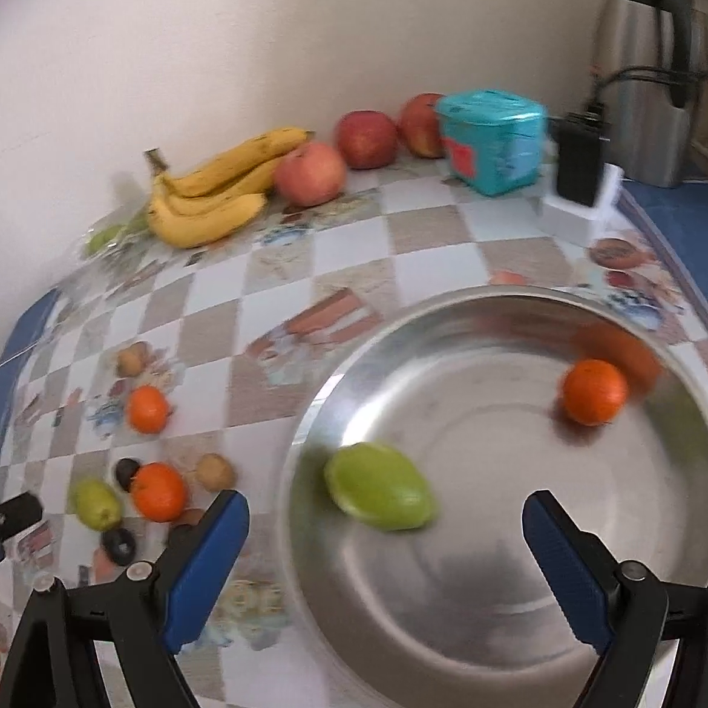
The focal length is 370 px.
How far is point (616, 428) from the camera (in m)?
0.179
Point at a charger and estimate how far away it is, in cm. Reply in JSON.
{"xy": [579, 159], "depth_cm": 19.7}
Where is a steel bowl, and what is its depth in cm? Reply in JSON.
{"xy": [506, 631], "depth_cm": 14.6}
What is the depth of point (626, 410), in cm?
17.9
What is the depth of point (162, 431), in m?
0.251
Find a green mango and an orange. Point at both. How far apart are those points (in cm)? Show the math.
Green mango: pixel (379, 487), depth ≈ 16.3 cm
Orange: pixel (594, 392), depth ≈ 16.5 cm
Gap in the image plane ≈ 11.6 cm
Depth gap = 16.5 − 16.3 = 0.2 cm
Total distance = √(gap in the image plane² + depth gap²) = √(11.6² + 0.2²) = 11.6 cm
